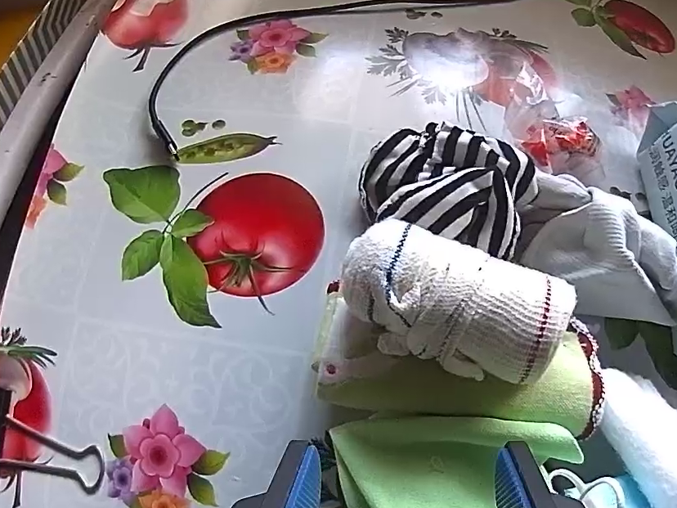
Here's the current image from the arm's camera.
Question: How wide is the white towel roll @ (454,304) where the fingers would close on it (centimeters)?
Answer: 4.0 centimeters.

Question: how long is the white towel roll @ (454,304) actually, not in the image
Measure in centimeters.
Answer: 7.6 centimeters.

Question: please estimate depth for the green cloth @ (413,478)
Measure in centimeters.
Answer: 17.9 centimeters.

